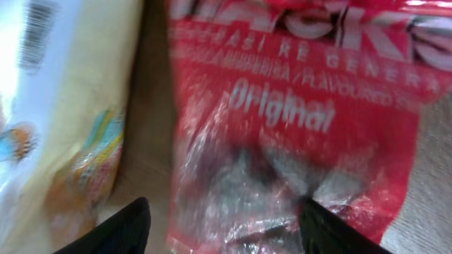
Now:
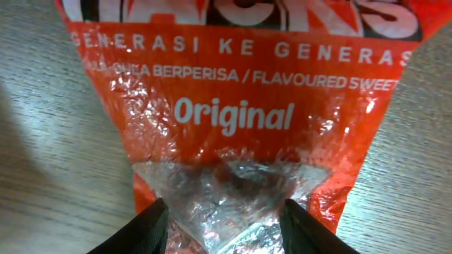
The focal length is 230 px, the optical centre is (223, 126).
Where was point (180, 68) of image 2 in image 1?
moved
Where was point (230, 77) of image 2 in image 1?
moved
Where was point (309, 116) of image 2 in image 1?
moved
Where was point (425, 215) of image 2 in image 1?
out of view
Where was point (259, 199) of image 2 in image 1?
moved
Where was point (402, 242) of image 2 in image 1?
out of view
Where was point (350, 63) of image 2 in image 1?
moved
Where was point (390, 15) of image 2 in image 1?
moved
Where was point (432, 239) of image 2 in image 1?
out of view
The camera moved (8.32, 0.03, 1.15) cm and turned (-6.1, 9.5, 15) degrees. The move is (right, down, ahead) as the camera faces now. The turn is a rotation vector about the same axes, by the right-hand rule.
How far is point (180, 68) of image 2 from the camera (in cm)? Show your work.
In image 1: it moved, so can't triangulate
Depth by eye: about 7.5 cm
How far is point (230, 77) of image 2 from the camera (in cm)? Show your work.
In image 1: it moved, so can't triangulate
Depth by eye: about 7.6 cm
